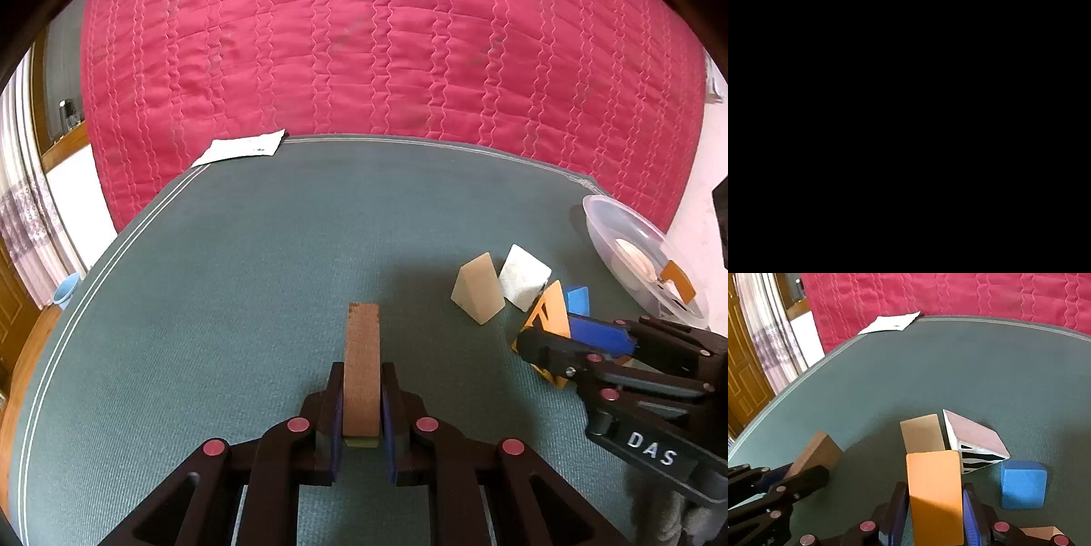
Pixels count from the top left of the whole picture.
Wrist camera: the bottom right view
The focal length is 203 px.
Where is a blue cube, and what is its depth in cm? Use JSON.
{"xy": [1023, 484], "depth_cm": 11.7}
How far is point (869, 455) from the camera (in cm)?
17.5
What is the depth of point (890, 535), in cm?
7.3
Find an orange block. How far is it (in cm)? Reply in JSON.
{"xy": [935, 497], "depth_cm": 10.6}
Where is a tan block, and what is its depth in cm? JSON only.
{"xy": [1040, 532], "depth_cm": 9.2}
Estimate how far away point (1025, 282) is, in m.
0.303
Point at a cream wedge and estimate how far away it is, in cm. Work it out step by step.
Location: (922, 432)
Edges: (903, 440), (941, 431)
Size in the image = sqrt((941 - 903)**2 + (440 - 431)**2) = 39 px
Actual size ~ 3.0 cm
Depth = focal length * actual size / size in the image = 203 * 3.0 / 39 = 15.6 cm
